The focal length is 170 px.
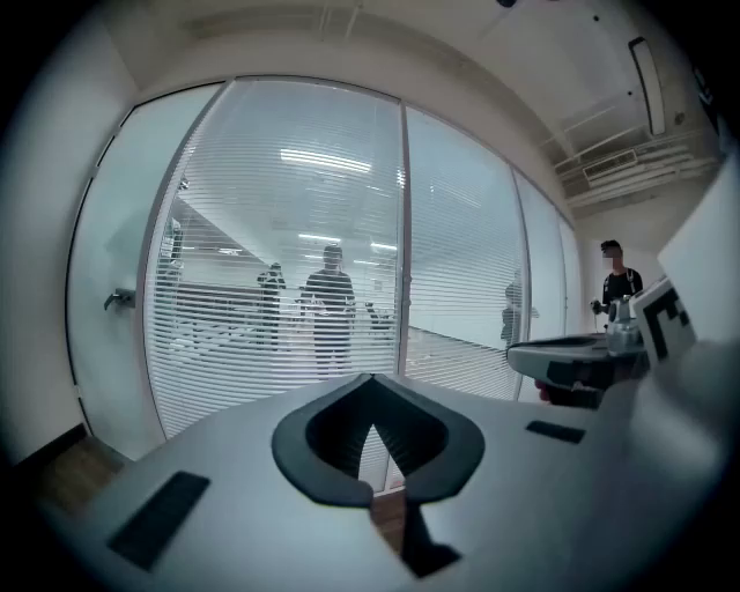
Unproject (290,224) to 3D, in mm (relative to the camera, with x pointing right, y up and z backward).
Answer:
(-282, 245, -562)

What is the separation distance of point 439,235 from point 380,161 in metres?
0.433

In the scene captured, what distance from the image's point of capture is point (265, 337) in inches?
20.61

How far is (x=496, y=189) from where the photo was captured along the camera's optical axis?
3.010 ft

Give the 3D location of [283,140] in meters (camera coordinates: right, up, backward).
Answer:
(-0.364, 0.647, -0.546)

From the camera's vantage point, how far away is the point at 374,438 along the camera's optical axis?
0.567 metres

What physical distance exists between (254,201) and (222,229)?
5.98 inches

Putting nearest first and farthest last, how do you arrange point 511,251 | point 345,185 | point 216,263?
point 216,263
point 345,185
point 511,251

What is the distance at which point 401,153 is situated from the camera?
0.706 m

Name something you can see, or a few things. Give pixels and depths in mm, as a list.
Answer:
- slats (332, 301): 601 mm

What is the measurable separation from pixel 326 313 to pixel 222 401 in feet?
1.681

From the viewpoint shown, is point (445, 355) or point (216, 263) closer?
point (216, 263)

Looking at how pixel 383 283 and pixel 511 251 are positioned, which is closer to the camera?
pixel 383 283

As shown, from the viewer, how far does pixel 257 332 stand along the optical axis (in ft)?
1.691

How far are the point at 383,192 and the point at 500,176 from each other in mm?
1021

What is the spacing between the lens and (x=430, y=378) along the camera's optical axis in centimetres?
72.3

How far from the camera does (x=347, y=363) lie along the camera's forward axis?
1.995ft

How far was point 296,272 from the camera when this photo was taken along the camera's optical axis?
566 millimetres
